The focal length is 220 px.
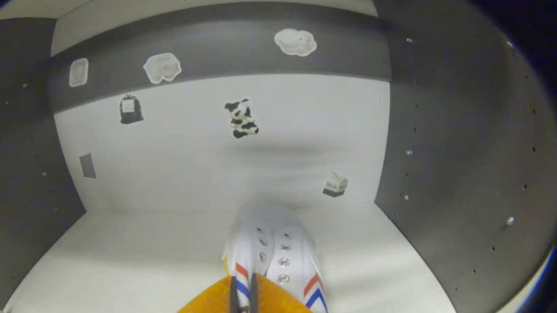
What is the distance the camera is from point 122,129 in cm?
23.6

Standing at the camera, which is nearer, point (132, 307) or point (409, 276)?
point (132, 307)

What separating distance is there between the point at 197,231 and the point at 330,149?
0.210m

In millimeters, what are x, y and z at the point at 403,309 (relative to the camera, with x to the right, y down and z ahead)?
(131, 152, 133)

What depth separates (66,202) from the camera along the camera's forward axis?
0.727 ft

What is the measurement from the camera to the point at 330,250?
22.4cm

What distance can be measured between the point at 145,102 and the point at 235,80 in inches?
4.58

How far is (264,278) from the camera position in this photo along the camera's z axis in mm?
125

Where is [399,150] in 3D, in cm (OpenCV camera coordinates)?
(15.9, -1.5, 25.6)

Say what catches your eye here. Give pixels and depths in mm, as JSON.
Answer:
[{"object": "cabinet shelf", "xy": [124, 276], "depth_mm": 155}]

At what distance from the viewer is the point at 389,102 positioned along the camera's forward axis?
264 millimetres

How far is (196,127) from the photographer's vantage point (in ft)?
0.820

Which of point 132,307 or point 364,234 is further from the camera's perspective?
point 364,234

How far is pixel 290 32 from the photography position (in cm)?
22.4

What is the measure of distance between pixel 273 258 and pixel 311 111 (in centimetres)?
19.1

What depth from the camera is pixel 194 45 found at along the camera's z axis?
21.6cm

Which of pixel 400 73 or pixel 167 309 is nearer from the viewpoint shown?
pixel 167 309

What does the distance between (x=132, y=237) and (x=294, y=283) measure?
225mm
